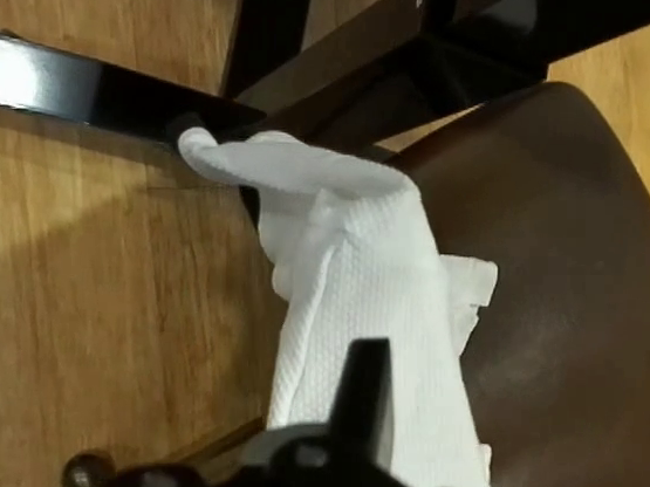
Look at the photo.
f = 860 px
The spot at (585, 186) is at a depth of 31.3 inches.
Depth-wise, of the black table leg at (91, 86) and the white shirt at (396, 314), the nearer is the white shirt.
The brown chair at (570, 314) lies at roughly 30.9 inches from the camera.
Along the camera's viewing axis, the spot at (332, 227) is 11.7 inches out.
